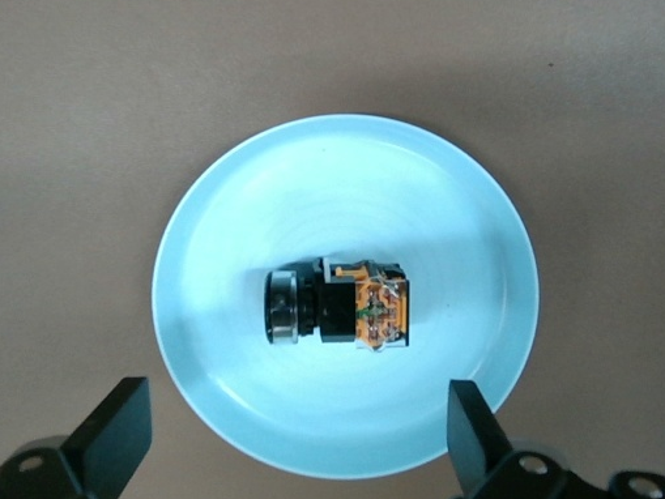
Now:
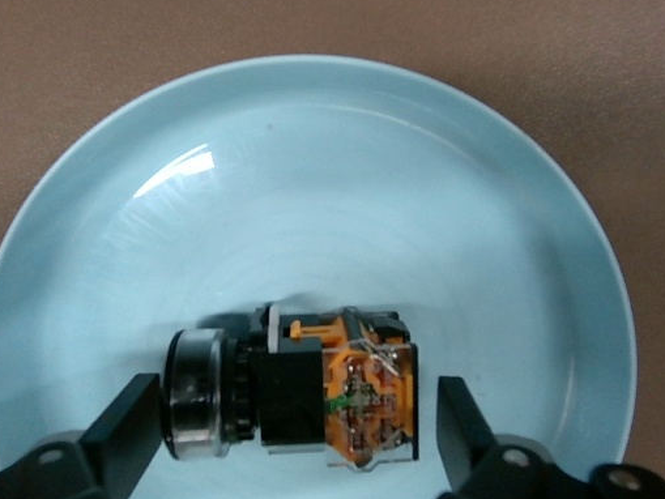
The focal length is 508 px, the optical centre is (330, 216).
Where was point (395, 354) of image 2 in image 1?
[396, 285]
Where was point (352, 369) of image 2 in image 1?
[372, 293]
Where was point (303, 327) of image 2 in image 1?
[343, 270]
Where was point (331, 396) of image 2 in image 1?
[359, 308]
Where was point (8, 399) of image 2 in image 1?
[167, 311]
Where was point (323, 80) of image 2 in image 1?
[356, 125]
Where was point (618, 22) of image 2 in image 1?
[538, 85]
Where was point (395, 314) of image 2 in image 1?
[397, 264]
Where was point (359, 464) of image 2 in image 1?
[375, 348]
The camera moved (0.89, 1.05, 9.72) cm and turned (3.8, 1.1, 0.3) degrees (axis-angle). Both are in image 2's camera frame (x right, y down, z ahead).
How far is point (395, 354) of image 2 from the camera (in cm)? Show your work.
Match in image 1: (396, 285)
Lens distortion: small
Without the rotation = (396, 285) rotated by (-3.8, -1.1, -0.3) degrees = (387, 319)
Parallax in y = 319 - 354 = -35 px
Pixels from centre = 319 - 216 = 103 px
Depth = (focal length × move down - pixels from centre × move ahead) / parallax = (508 × 1.05 - 103 × 9.72) / (-35) = (533.4 - 1001.16) / (-35) = -467.76 / (-35) = 13.4 cm
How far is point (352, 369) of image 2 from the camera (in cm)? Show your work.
Match in image 1: (372, 293)
Lens distortion: small
Without the rotation = (372, 293) rotated by (-3.8, -1.1, -0.3) degrees = (363, 328)
Parallax in y = 328 - 369 = -41 px
Pixels from centre = 328 - 216 = 112 px
Depth = (focal length × move down - pixels from centre × move ahead) / parallax = (508 × 1.05 - 112 × 9.72) / (-41) = (533.4 - 1088.64) / (-41) = -555.24 / (-41) = 13.5 cm
